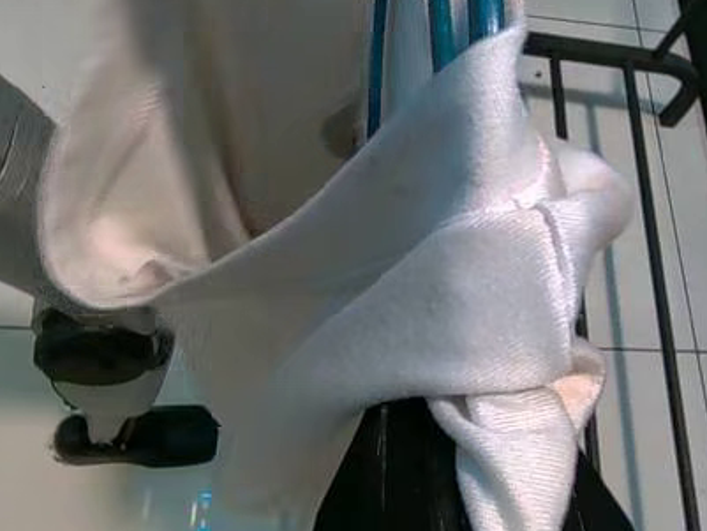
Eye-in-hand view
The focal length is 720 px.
- Estimate how far from the lens the point at (623, 37) is. (in mm)
- Roughly 1133 mm.
- how far away is the point at (85, 394) from the camera in this shot
(in mm)
- Roughly 560 mm from the viewpoint.
- Checking: how far is the point at (580, 478) from my camera right now? (in mm)
- It's roughly 70 mm from the lens.
- Compare the depth of the point at (498, 489) and the point at (59, 456). Which is farther?
- The point at (59, 456) is farther.
